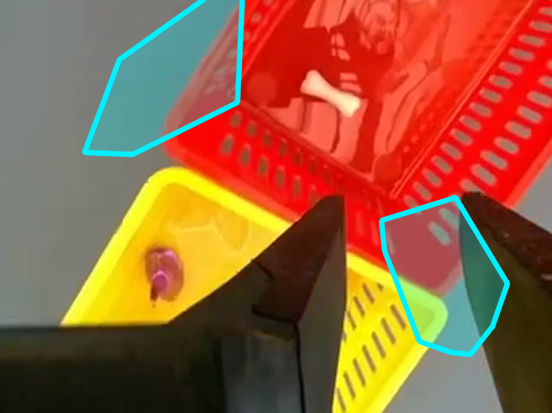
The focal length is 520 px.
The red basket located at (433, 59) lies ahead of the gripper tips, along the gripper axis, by 4.8 inches.
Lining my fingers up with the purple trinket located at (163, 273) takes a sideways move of 3.5 inches to the left.
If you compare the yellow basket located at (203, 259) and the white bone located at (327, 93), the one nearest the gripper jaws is the white bone.
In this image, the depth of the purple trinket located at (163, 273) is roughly 8.5 inches.
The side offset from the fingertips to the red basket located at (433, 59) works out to 1.0 inches to the right.
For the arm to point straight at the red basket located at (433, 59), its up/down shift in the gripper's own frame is 0.4 inches up.
